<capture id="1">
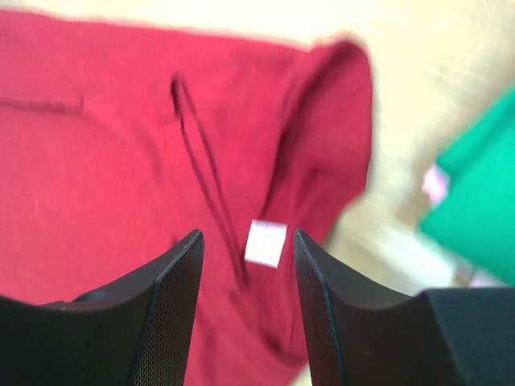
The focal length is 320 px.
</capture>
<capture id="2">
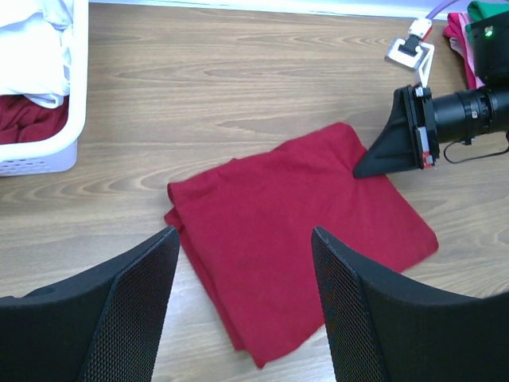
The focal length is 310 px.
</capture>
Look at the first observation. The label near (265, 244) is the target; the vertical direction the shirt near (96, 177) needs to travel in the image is down.
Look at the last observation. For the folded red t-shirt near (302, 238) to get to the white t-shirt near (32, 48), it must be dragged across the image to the left.
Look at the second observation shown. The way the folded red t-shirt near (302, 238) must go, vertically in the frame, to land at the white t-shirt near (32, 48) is up.
